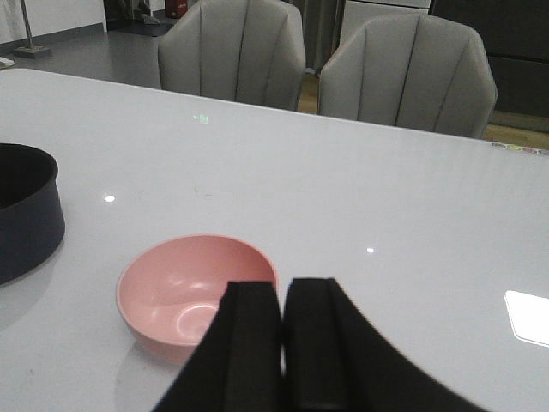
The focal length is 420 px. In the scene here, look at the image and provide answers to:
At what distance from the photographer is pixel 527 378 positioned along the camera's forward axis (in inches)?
14.95

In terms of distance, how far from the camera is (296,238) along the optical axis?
53.2 cm

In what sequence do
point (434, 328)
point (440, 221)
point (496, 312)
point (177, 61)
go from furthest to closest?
point (177, 61) > point (440, 221) > point (496, 312) > point (434, 328)

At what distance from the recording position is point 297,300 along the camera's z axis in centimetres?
10.7

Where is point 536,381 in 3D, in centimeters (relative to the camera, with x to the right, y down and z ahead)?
(23.6, 16.5, 37.8)

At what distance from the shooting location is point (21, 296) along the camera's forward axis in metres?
0.416

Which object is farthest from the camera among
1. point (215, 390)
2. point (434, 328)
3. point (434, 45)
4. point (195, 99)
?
point (434, 45)

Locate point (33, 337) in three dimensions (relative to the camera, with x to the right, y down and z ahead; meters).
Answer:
(-0.210, 0.125, 0.377)

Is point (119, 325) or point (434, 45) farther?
point (434, 45)

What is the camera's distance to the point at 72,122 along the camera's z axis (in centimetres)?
78.7

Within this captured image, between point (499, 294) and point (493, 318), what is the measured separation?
1.70 inches

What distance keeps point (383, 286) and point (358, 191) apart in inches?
8.11

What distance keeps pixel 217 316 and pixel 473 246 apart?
0.525m

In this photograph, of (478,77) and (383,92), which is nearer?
(478,77)

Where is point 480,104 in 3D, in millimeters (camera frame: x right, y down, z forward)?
(564, -247, 1147)

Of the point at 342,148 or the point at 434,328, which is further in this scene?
the point at 342,148

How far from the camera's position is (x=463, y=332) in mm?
421

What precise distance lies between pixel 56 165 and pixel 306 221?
306 millimetres

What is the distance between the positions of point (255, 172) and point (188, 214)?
0.511 ft

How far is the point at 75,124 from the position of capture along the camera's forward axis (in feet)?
2.560

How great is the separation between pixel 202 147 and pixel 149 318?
40.8cm

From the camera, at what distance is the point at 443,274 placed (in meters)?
0.496

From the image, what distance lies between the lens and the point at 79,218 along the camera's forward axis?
0.531 meters
